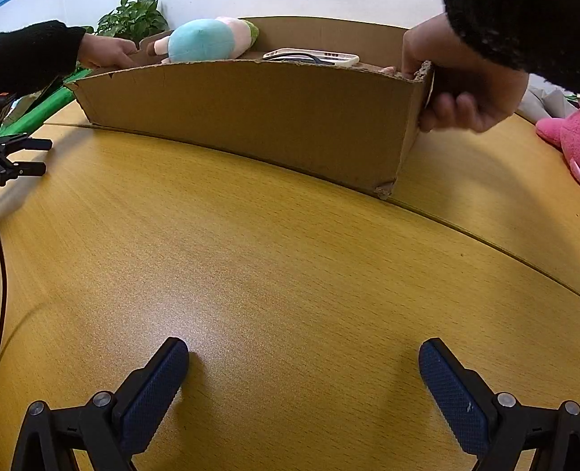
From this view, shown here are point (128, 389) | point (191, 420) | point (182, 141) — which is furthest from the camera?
point (182, 141)

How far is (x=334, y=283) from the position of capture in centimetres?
13.3

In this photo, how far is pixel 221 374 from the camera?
10.5cm

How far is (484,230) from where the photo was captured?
5.99 inches

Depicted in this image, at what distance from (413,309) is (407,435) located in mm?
61

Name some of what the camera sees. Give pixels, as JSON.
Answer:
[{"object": "teal plush", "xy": [204, 41]}, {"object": "box", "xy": [254, 116]}]

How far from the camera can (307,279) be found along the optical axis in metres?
0.135

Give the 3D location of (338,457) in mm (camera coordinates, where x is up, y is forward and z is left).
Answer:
(-85, 80, -18)

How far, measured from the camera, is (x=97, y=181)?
0.691ft

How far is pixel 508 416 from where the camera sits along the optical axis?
0.044 meters

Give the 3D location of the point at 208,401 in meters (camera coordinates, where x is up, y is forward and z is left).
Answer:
(-0.069, 0.097, 0.036)

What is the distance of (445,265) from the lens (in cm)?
13.6

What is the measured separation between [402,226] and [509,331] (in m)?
0.089

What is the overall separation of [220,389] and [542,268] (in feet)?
0.686

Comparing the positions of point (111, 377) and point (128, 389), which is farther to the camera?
point (111, 377)

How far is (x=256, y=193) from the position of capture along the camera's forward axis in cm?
17.9

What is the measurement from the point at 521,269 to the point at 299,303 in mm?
144
